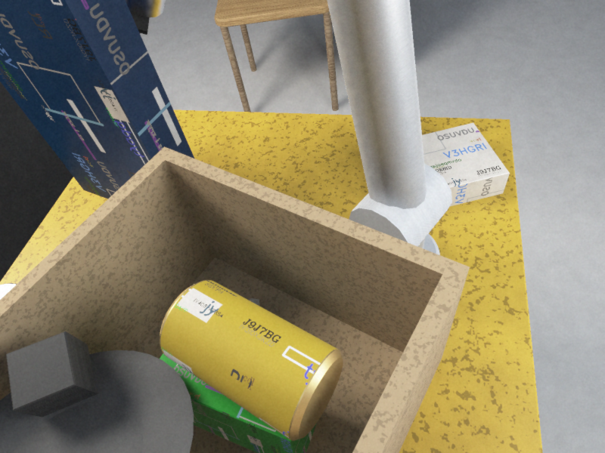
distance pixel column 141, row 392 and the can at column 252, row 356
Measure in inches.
4.5

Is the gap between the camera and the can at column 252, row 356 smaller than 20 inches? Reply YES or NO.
YES

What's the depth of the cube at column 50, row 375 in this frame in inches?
12.5

